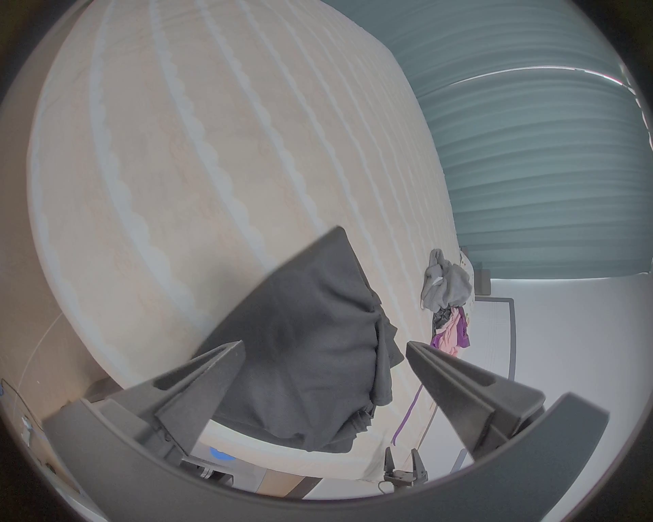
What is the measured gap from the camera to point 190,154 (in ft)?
0.35

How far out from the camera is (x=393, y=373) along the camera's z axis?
340 millimetres

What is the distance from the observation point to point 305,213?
0.19 metres

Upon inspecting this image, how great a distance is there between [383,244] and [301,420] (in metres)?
0.28

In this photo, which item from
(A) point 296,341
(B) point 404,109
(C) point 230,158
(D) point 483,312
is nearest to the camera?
(C) point 230,158

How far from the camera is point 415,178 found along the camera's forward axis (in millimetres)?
461

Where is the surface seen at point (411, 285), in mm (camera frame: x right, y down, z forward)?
(205, 59, 395)

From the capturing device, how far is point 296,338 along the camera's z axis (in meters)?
0.16

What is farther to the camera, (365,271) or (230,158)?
(365,271)

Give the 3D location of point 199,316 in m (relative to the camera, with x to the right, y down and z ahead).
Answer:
(-0.097, 0.042, 0.114)

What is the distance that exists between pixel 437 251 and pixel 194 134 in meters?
0.64

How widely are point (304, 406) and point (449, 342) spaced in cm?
61.9

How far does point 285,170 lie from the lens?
0.561ft

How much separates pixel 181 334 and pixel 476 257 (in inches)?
79.95

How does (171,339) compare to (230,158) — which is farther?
(230,158)

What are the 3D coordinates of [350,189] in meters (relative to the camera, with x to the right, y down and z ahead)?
(0.035, -0.103, 0.242)

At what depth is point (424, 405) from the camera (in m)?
0.59

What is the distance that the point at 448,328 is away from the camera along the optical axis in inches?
21.49

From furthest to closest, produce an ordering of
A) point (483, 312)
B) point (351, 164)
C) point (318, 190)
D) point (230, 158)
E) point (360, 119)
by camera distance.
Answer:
1. point (483, 312)
2. point (360, 119)
3. point (351, 164)
4. point (318, 190)
5. point (230, 158)

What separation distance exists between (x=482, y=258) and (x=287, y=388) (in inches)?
77.16

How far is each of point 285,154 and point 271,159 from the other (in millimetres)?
20

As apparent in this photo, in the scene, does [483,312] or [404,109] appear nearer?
[404,109]

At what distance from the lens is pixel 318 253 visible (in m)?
0.18
